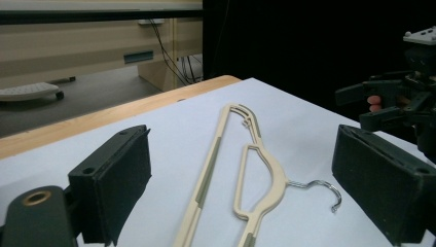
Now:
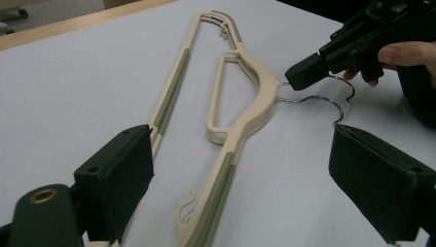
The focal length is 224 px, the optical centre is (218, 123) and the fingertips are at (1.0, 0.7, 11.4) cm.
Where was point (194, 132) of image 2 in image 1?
[224, 207]
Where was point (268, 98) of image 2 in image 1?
[280, 191]
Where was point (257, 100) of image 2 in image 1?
[272, 188]
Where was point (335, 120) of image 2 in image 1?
[334, 205]
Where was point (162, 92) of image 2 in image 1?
[201, 172]
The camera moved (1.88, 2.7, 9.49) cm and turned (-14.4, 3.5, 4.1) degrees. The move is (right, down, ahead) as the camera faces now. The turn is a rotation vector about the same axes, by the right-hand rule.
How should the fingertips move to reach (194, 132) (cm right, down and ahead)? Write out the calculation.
Same point in image 1: (224, 207)
Lens distortion: small
Without the rotation = (224, 207) rotated by (14.4, -3.5, -4.1) degrees = (214, 147)
Shift in x = 214 − 194 = 20 px
Pixels from centre = 214 − 218 = -4 px
Depth = (focal length × move right − pixels from centre × move ahead) ÷ shift = (224 × 1.88 − (-4) × 9.49) ÷ 20 = (421.12 − (-37.96)) ÷ 20 = 459.08 ÷ 20 = 23.0 cm
Right of the camera = (x − centre x) × depth ÷ focal length = (194 − 218) × 23.0 ÷ 224 = -2.5 cm
Down from the camera = (y − centre y) × depth ÷ focal length = (132 − 123) × 23.0 ÷ 224 = 0.9 cm
Offset = (right, down, depth) − fingertips = (-2.5, 0.9, 23.0) − (1.0, 0.7, 11.4) = (-3.5, 0.2, 11.6) cm
If I closed now, would that point be between the fingertips? no
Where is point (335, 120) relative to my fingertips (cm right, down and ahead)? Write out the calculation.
Same point in image 1: (334, 205)
Lens distortion: small
Without the rotation = (334, 205) rotated by (14.4, -3.5, -4.1) degrees = (315, 137)
Shift in x = 315 − 335 = -20 px
Pixels from centre = 315 − 218 = 97 px
Depth = (focal length × move right − pixels from centre × move ahead) ÷ shift = (224 × 1.88 − 97 × 9.49) ÷ (-20) = (421.12 − 920.53) ÷ (-20) = -499.41 ÷ (-20) = 25.0 cm
Right of the camera = (x − centre x) × depth ÷ focal length = (335 − 218) × 25.0 ÷ 224 = 13.1 cm
Down from the camera = (y − centre y) × depth ÷ focal length = (120 − 123) × 25.0 ÷ 224 = -0.3 cm
Offset = (right, down, depth) − fingertips = (13.1, -0.3, 25.0) − (1.0, 0.7, 11.4) = (12.1, -1.0, 13.6) cm
If I closed now, would that point be between the fingertips? no
